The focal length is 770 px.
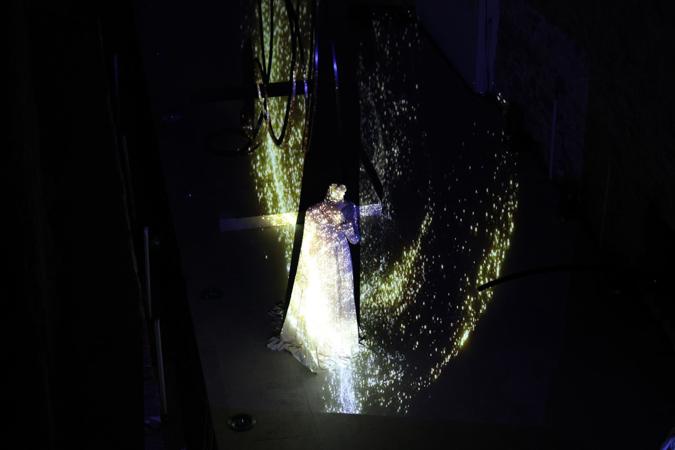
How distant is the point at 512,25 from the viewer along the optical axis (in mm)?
8453

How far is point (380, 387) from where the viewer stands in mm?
5305

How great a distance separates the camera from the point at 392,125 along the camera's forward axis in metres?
8.67

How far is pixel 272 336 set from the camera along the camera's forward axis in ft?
18.6

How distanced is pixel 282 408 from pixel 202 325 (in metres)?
1.08

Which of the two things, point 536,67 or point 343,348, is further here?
point 536,67

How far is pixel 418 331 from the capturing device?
582 centimetres

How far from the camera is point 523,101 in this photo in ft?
27.5

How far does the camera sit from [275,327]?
578 centimetres

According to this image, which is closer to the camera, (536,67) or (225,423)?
(225,423)

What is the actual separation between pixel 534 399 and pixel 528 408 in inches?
3.9

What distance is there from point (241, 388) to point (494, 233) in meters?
2.85

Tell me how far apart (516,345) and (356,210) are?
1.64 m

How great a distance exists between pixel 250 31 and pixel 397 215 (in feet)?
16.7

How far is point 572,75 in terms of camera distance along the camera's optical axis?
7.17 metres

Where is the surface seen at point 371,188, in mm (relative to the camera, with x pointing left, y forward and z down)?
(-340, 7625, -361)

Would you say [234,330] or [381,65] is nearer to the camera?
[234,330]

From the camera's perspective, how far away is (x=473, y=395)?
5219 mm

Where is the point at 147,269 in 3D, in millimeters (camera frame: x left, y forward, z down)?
(1191, 4824, 278)

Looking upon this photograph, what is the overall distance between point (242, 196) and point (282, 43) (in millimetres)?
3698

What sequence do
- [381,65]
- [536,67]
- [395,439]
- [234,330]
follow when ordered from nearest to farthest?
1. [395,439]
2. [234,330]
3. [536,67]
4. [381,65]

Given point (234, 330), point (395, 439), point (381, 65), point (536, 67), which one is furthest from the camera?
point (381, 65)

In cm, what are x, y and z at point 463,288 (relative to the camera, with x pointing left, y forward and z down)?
(-103, 626, 52)
